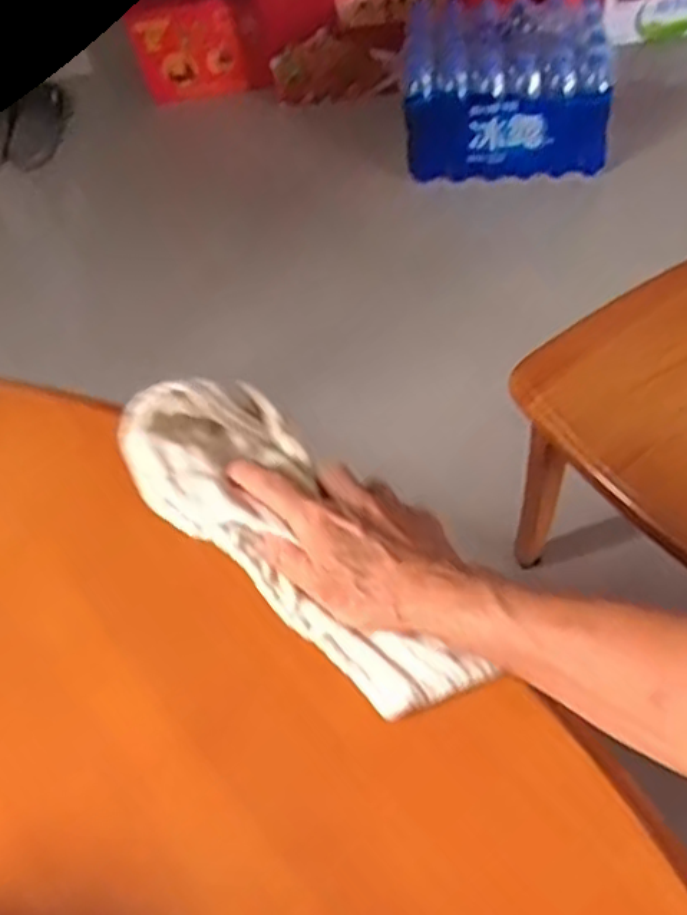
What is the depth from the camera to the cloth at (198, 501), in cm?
47.0
